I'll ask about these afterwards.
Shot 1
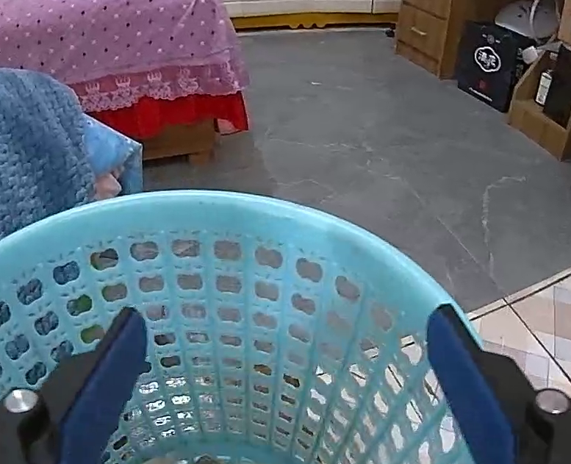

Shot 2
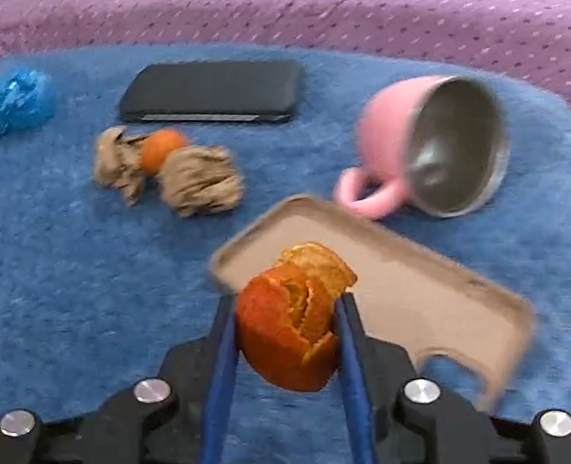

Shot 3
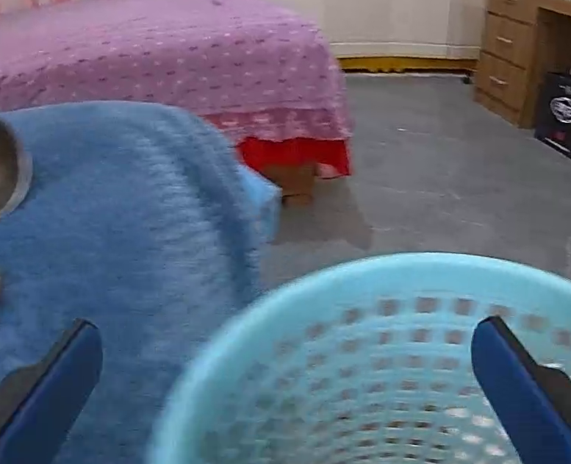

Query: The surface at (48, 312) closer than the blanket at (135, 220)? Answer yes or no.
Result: yes
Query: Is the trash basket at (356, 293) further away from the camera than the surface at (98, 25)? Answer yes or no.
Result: no
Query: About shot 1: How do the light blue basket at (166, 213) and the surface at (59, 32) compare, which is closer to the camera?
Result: the light blue basket at (166, 213)
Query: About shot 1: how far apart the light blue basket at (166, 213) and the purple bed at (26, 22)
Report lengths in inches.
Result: about 34.3 inches
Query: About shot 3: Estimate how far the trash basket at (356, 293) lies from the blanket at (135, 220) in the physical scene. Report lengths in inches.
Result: about 5.8 inches
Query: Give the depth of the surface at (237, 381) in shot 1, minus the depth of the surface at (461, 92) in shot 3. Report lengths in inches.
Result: -75.1 inches
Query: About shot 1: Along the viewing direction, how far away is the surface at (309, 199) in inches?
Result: about 44.2 inches
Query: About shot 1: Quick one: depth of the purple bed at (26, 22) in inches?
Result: about 31.4 inches
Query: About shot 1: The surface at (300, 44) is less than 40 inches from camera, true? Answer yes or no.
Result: no
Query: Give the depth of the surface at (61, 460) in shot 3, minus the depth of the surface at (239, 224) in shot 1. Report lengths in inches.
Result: -3.7 inches
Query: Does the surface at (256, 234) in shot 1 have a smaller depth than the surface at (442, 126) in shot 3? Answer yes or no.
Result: yes
